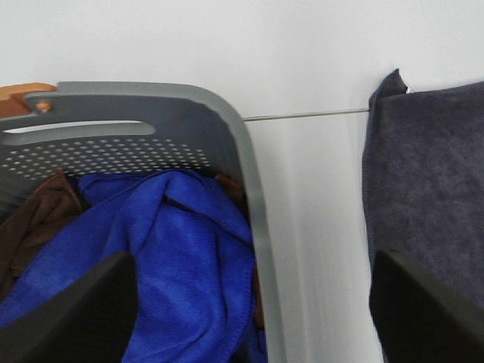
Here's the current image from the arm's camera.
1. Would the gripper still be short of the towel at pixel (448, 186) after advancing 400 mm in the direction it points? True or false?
false
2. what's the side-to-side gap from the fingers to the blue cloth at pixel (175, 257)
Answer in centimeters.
6.4 cm left
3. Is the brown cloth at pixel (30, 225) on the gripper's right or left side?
left
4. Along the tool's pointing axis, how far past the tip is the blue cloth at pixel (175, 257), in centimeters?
18.9 cm
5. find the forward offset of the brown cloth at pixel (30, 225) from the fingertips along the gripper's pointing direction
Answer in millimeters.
226 mm
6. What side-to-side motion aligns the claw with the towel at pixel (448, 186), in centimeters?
21.0 cm right
